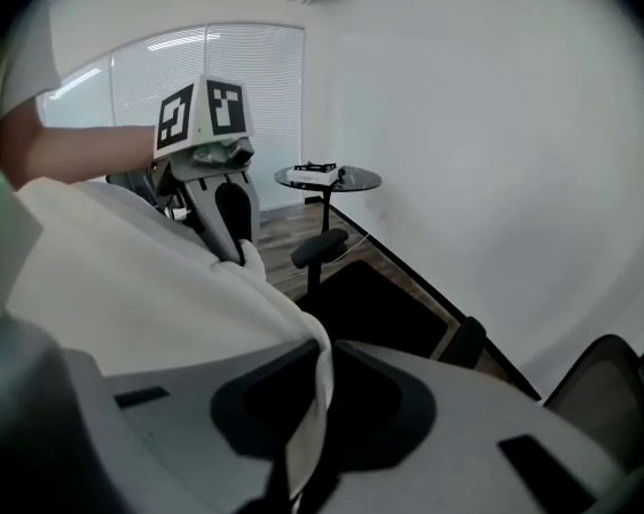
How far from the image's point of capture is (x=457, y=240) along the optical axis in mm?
962

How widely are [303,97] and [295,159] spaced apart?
0.817 meters

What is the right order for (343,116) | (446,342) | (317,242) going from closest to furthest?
(317,242), (446,342), (343,116)

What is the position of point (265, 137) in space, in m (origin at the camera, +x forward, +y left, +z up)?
(1.848, 0.715, 1.489)

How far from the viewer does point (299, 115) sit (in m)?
1.817

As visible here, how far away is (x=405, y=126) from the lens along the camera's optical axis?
1022mm

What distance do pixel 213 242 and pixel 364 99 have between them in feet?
6.143

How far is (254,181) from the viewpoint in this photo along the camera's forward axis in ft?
6.937

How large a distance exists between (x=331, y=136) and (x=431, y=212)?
61.24 inches

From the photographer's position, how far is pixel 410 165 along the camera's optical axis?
3.651 ft

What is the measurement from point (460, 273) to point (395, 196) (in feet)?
2.555

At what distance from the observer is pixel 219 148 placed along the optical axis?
0.143 meters

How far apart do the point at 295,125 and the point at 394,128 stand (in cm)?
138.3

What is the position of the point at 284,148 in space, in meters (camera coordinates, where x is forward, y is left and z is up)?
(2.014, 0.493, 1.427)

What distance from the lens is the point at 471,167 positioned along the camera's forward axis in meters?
0.737

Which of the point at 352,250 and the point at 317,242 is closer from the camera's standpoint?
the point at 317,242

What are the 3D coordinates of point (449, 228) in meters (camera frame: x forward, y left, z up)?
(0.990, -0.853, 0.188)

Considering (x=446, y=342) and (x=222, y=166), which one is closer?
(x=222, y=166)

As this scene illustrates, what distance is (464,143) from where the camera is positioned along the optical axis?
716 millimetres

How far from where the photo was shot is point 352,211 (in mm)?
1942

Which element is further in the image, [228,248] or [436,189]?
[436,189]

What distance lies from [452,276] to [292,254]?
112.9cm

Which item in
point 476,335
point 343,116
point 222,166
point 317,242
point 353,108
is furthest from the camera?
point 343,116
